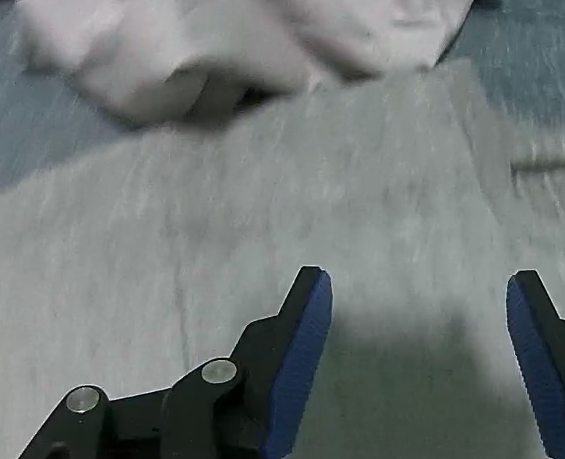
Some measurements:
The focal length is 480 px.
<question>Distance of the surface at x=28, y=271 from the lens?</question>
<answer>Roughly 194 mm.</answer>
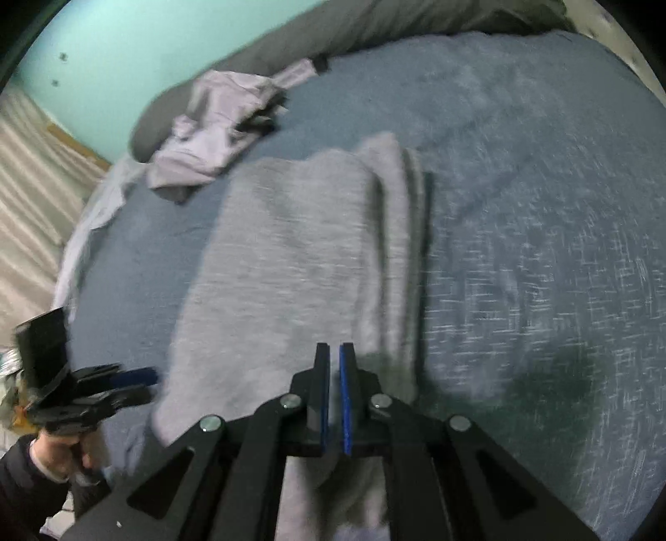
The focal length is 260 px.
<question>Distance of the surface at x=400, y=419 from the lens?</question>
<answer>Roughly 72 mm.</answer>
